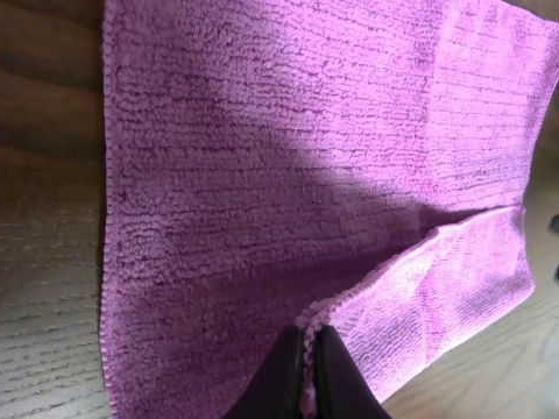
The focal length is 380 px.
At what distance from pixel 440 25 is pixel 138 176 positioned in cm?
16.7

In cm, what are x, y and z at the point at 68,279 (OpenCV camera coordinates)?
(-6.3, 2.1, 11.7)

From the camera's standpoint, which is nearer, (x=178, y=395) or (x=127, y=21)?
(x=127, y=21)

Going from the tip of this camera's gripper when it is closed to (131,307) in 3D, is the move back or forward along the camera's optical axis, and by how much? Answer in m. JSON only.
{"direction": "forward", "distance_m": 0.032}

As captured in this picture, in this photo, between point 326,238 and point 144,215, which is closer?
point 144,215

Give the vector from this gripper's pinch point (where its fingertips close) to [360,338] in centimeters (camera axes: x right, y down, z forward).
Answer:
(3.3, 2.8, 8.3)

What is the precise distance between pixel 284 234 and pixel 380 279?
0.058 meters

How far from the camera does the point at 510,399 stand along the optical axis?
14.60 inches

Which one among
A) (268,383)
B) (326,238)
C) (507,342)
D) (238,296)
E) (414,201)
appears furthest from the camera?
(507,342)

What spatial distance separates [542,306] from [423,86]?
1.044 feet

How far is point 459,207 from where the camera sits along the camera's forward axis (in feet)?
0.753

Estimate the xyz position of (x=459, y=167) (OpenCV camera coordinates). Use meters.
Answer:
(0.111, -0.026, 0.225)

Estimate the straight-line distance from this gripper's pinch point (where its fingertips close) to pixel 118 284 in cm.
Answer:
6.4

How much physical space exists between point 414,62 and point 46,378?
19.6 centimetres

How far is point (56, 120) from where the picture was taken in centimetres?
10.8

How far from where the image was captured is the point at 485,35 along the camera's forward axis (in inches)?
8.50

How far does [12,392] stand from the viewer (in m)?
0.114

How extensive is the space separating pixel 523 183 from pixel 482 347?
5.52 inches

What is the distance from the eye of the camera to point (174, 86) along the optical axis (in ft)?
0.402

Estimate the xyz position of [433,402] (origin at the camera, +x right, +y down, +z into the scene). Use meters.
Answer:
(0.114, 0.143, 0.270)

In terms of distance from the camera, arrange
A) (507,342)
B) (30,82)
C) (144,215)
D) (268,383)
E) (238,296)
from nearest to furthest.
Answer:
(268,383) → (30,82) → (144,215) → (238,296) → (507,342)

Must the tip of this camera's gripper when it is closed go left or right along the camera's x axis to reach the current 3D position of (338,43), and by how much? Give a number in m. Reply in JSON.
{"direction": "right", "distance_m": 0.019}

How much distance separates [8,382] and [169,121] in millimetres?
89

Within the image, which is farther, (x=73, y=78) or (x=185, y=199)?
(x=185, y=199)

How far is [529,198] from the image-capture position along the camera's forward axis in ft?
0.994

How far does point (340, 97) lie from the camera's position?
0.527ft

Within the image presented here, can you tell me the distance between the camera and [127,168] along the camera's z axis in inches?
4.67
